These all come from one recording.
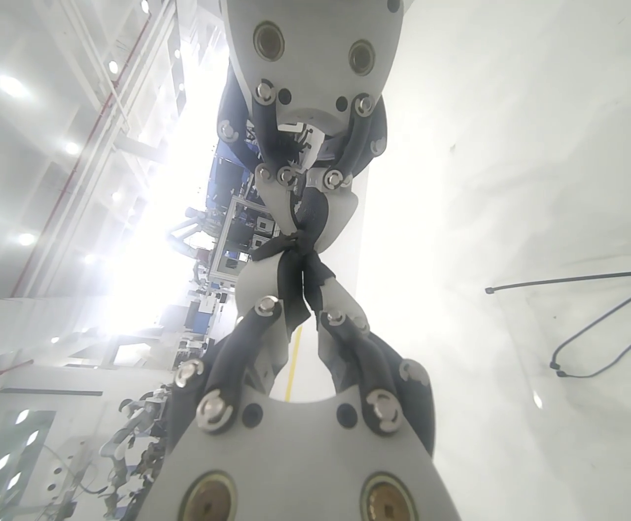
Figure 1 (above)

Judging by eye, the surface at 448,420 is 22 cm from the camera.
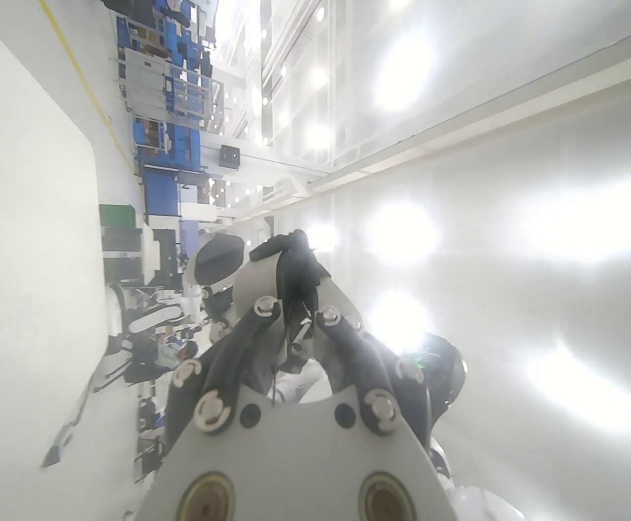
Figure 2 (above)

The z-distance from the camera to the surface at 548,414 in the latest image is 171 cm.
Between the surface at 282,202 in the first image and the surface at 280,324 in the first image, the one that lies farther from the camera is the surface at 282,202 in the first image.
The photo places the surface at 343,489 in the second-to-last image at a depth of 5 cm.
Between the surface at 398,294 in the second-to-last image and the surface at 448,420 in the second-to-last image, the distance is 15 cm.
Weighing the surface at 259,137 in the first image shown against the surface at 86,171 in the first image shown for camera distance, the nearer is the surface at 259,137 in the first image shown.
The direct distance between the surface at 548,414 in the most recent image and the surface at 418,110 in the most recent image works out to 301 cm.
